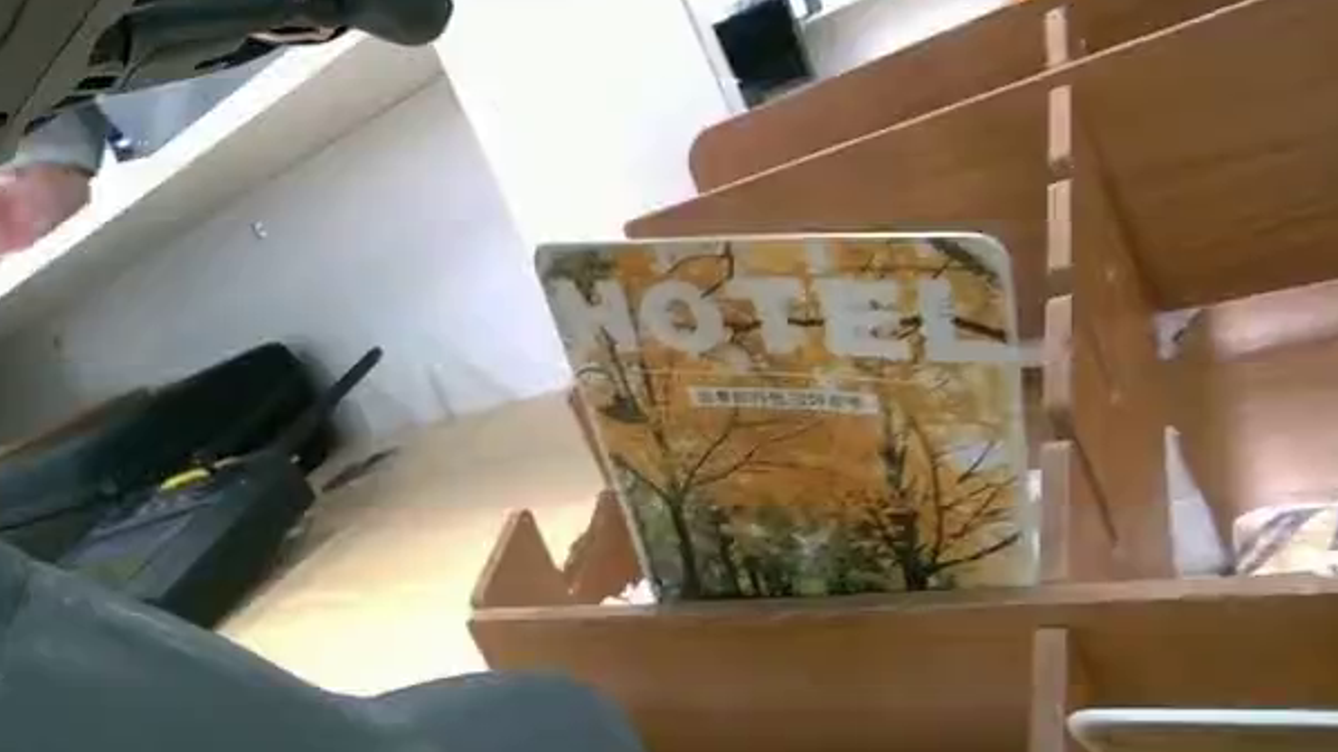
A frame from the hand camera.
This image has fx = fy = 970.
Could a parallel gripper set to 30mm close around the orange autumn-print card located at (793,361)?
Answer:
No
